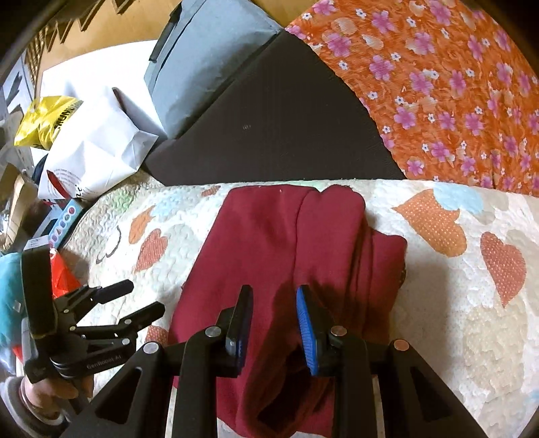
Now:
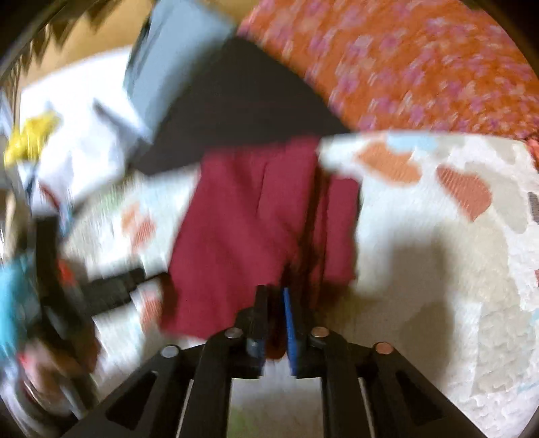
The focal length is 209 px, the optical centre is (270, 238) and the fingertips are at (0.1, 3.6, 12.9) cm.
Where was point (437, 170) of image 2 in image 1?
[480, 242]
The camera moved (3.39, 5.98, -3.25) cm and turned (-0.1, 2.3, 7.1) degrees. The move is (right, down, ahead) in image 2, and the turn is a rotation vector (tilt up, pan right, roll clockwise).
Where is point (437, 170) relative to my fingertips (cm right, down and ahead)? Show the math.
Match in image 1: (480, 242)
Lens distortion: too large to triangulate
Estimated depth ≈ 19.9 cm
Right of the camera ≈ 22.1 cm
Down from the camera ≈ -9.0 cm
Offset = (right, down, depth) − fingertips = (22.1, -9.0, 19.9) − (0.1, 3.6, 12.9) = (22.0, -12.6, 7.0) cm
Is that point where the fingertips would close? no
